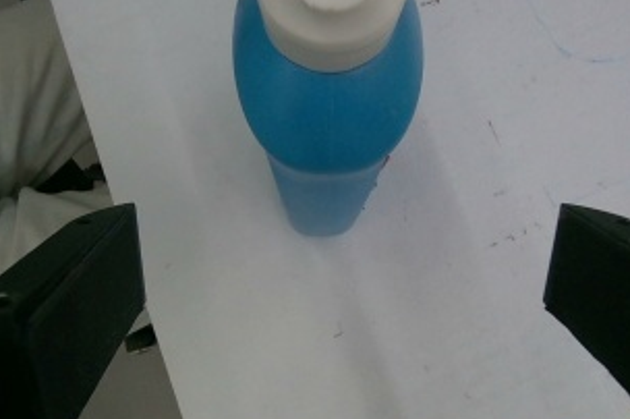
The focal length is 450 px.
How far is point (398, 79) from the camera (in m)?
0.114
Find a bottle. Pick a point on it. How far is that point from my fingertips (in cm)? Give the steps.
Where the fingertips would meet: pixel (337, 222), depth ≈ 11.2 cm
Bottle: pixel (328, 61), depth ≈ 10.0 cm
Ahead = object depth - fingertip depth = 10.0 - 11.2 = -1.2 cm
Right of the fingertips ≈ -0.3 cm
Down from the fingertips ≈ -3.6 cm
Total distance = √(ahead² + right² + down²) = √((-1.2)² + (-0.3)² + (-3.6)²) = 3.8 cm
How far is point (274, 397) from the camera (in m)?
0.258
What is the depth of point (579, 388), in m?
0.255
